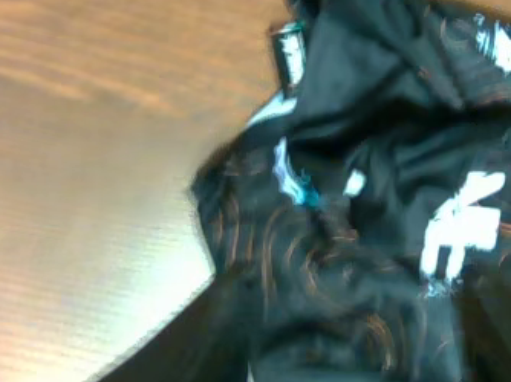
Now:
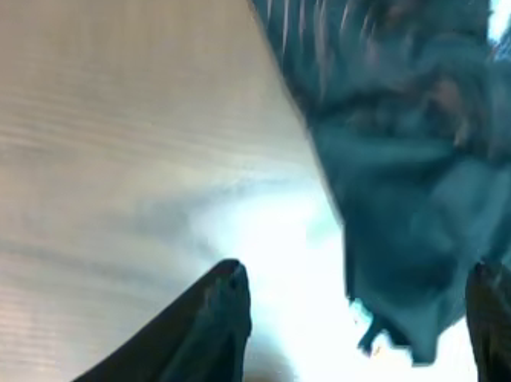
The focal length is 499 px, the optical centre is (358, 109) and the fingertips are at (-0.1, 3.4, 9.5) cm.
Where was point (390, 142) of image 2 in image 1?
[325, 374]
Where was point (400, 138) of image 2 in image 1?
[333, 369]
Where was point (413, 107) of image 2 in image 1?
[347, 341]
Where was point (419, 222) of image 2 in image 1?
out of view
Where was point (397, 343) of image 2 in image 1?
out of view
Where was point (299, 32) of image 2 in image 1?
[245, 260]
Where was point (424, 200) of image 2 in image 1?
out of view
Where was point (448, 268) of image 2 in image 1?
out of view
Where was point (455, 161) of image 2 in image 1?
out of view
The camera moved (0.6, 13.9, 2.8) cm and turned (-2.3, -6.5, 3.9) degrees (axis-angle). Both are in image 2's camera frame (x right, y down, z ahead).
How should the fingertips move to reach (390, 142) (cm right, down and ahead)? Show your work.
Same point in image 1: (325, 374)
Lens distortion: small
Corrected for the turn = (325, 374) rotated by (2.3, 6.5, -3.9) degrees = (399, 349)
Parallax in y = 349 - 142 = 207 px
Pixels from centre = 349 - 109 = 240 px
Depth = (focal length × move down - pixels from centre × move ahead) / parallax = (499 × 13.9 - 240 × 2.8) / 207 = (6936.1 - 672) / 207 = 6264.1 / 207 = 30.3 cm
Right of the camera = (x - centre x) × depth / focal length = (390 - 358) × 30.3 / 499 = 1.9 cm
Down from the camera = (y - centre y) × depth / focal length = (142 - 109) × 30.3 / 499 = 2.0 cm
From the fingertips = (right, down, depth) - fingertips = (1.9, 2.0, 30.3) - (-0.1, 3.4, 9.5) = (2.0, -1.4, 20.8) cm
Between the fingers? no
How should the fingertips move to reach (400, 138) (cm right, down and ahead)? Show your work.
Same point in image 1: (333, 369)
Lens distortion: small
Corrected for the turn = (333, 369) rotated by (2.3, 6.5, -3.9) degrees = (406, 344)
Parallax in y = 344 - 138 = 206 px
Pixels from centre = 344 - 109 = 235 px
Depth = (focal length × move down - pixels from centre × move ahead) / parallax = (499 × 13.9 - 235 × 2.8) / 206 = (6936.1 - 658) / 206 = 6278.1 / 206 = 30.5 cm
Right of the camera = (x - centre x) × depth / focal length = (400 - 358) × 30.5 / 499 = 2.6 cm
Down from the camera = (y - centre y) × depth / focal length = (138 - 109) × 30.5 / 499 = 1.8 cm
From the fingertips = (right, down, depth) - fingertips = (2.6, 1.8, 30.5) - (-0.1, 3.4, 9.5) = (2.7, -1.6, 21.0) cm
Between the fingers? no
